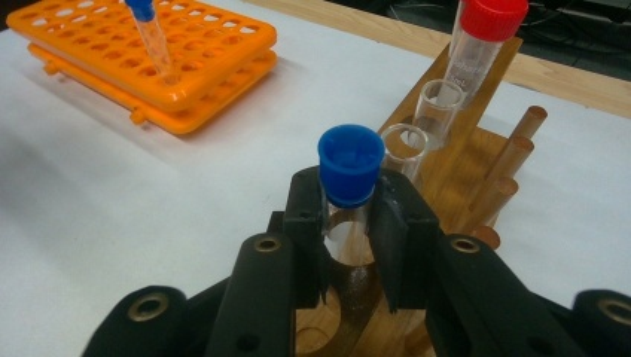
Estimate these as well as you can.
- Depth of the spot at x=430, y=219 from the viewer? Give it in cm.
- 7.2 cm
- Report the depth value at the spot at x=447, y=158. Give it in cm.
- 13.0 cm
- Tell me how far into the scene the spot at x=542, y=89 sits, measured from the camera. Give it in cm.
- 32.4 cm
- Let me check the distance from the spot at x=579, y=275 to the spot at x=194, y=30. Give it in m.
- 0.340 m
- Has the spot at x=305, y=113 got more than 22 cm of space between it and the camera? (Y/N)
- Y
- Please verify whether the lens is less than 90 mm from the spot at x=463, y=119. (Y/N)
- N
